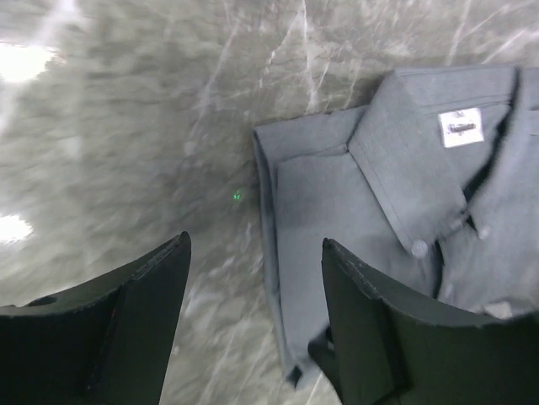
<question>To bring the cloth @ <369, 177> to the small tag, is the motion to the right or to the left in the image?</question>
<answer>Right.</answer>
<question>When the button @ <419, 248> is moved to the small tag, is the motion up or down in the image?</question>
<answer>Up.</answer>
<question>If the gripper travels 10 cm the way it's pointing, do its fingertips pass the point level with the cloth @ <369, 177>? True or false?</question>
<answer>True.</answer>
